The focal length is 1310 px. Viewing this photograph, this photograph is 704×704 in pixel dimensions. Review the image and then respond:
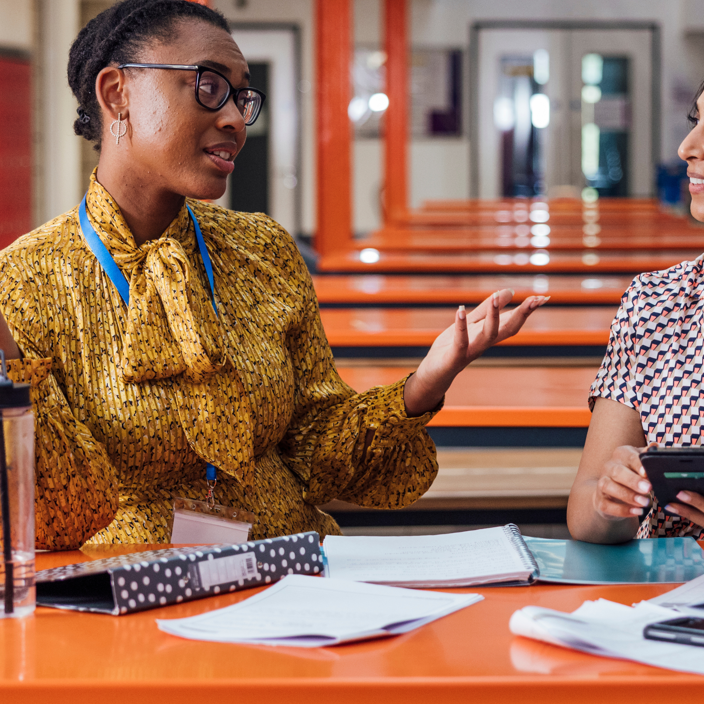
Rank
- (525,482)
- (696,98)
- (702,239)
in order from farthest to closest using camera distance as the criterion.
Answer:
1. (702,239)
2. (525,482)
3. (696,98)

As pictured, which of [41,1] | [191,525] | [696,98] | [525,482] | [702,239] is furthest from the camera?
[41,1]

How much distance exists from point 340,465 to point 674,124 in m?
11.7

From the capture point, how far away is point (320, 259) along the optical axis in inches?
233

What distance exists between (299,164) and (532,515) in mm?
10538

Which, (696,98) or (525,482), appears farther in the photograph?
(525,482)

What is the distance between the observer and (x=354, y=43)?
1278cm

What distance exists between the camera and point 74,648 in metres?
1.13

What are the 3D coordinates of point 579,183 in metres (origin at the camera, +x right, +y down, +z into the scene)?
(2.32, -1.71, 13.17)

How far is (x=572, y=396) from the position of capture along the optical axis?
106 inches

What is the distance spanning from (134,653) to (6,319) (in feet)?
1.90

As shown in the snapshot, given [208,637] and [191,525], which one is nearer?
[208,637]

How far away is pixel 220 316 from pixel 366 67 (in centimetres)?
1187

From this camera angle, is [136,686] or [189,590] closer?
[136,686]

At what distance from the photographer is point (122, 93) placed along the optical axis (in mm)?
1735

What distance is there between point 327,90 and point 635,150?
18.1ft

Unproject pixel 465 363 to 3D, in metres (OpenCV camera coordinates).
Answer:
(0.15, 0.01, 1.69)

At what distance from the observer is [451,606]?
1.19 metres

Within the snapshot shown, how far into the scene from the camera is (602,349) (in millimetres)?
3431

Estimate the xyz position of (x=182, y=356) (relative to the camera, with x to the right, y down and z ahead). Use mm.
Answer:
(-207, 6, 1620)

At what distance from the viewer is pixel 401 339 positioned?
11.0 feet

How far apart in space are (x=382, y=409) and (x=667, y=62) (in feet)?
38.7

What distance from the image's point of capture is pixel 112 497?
155 centimetres
